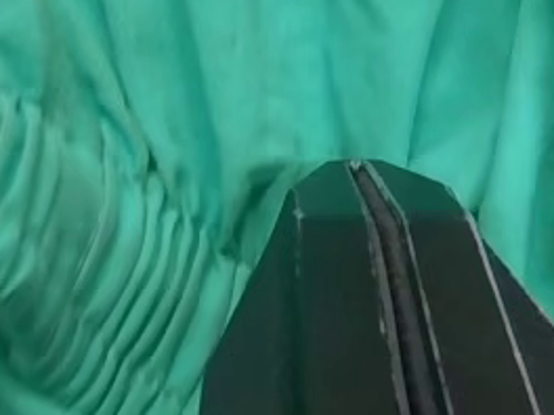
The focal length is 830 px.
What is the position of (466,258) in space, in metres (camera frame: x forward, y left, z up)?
(0.071, -0.016, -0.004)

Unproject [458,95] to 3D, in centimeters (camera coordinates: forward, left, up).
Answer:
(10.0, -2.2, 1.4)

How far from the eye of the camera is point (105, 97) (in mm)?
97

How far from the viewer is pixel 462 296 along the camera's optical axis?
68 mm

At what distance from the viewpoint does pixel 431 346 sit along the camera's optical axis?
6.5cm

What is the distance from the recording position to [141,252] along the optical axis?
9.1 centimetres

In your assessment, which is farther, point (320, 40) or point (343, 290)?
point (320, 40)

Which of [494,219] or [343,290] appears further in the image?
[494,219]

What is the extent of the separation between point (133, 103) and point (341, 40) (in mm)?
26

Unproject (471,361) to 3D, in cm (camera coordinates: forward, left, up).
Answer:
(6.4, -1.4, -1.1)

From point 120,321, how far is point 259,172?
0.89 inches

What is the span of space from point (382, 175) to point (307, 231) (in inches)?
0.56

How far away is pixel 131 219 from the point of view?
9.2cm

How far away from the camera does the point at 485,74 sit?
0.328 feet

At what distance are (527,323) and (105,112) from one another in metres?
0.054

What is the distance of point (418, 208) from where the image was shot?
7.6 cm

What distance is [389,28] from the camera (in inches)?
3.81

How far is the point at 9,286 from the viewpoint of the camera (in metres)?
0.079

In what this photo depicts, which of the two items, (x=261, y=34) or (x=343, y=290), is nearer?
(x=343, y=290)
